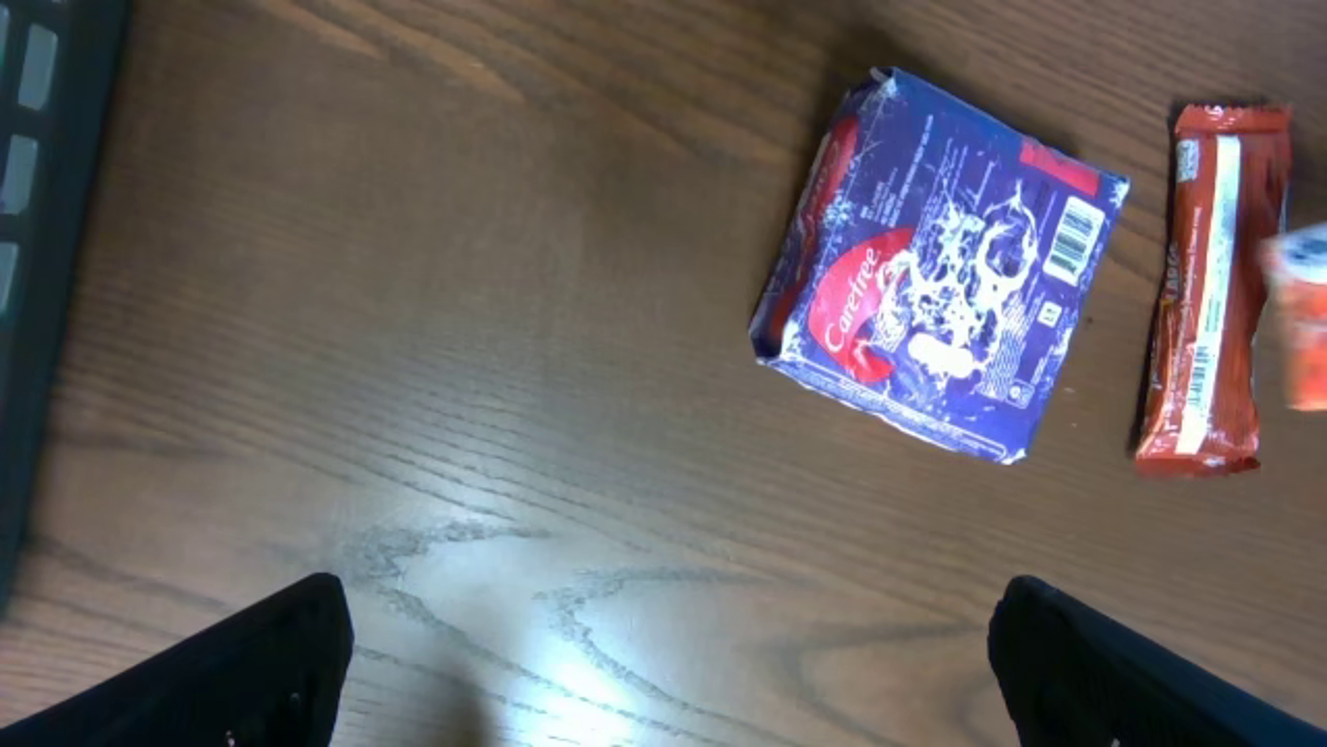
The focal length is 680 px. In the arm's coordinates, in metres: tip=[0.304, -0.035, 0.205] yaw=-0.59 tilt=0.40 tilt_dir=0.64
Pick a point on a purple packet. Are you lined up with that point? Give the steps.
Purple packet: at (919, 308)
Where the gripper would land: (601, 411)
Error right in the image ~ 0.118 m
Error up in the image ~ 0.047 m
Image right, in the arm's axes = (cos(yaw), sin(yaw)) = (cos(-0.59), sin(-0.59)) = (0.831, -0.556)
Image up, in the arm's axes = (-sin(yaw), cos(yaw)) = (0.556, 0.831)
Move = error right * image right + error up * image up = 0.118 * (0.831, -0.556) + 0.047 * (0.556, 0.831) = (0.124, -0.027) m
Goal = tip + move = (0.304, -0.035) + (0.124, -0.027) = (0.428, -0.062) m
Distance to move = sqrt(0.124**2 + (-0.027)**2) = 0.127 m
Lined up (within 0.02 m)? 0.127 >= 0.02, so no
